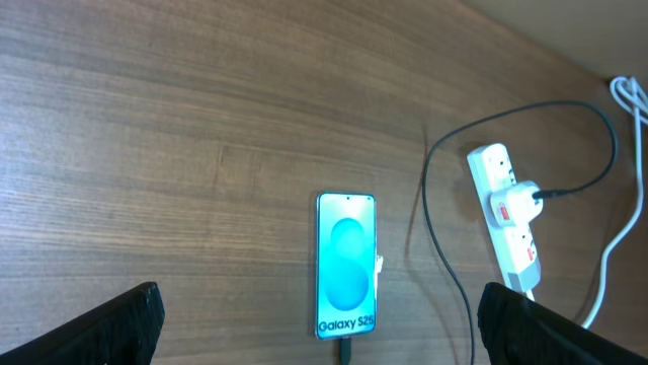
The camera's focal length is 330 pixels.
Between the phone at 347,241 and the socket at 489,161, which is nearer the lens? phone
